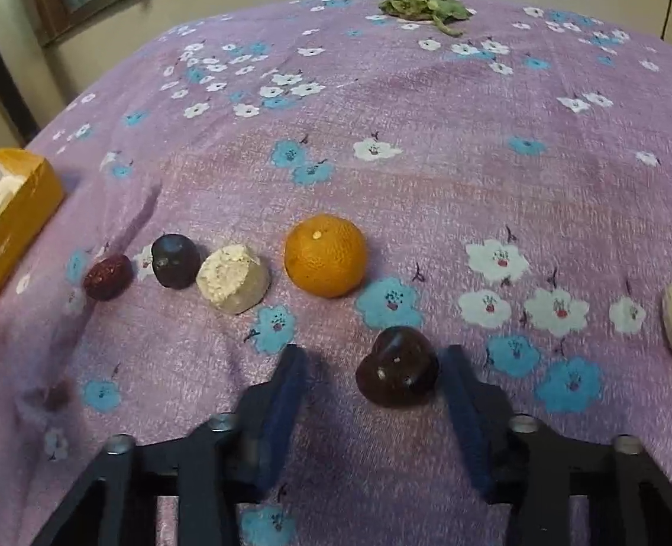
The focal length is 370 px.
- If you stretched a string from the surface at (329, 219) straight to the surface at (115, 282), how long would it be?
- 11.8 centimeters
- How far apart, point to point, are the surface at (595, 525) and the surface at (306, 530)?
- 8.6 centimeters
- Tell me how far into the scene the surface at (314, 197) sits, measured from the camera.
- 18.0 centimeters
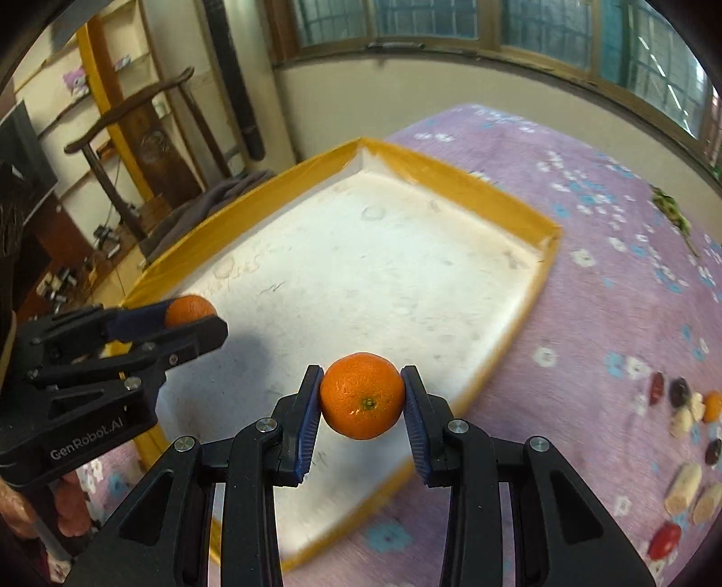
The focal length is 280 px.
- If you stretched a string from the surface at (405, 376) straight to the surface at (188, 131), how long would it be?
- 192.7 centimeters
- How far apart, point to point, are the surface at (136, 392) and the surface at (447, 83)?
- 139.7 centimeters
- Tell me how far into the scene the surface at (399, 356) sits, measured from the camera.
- 17.1 centimeters
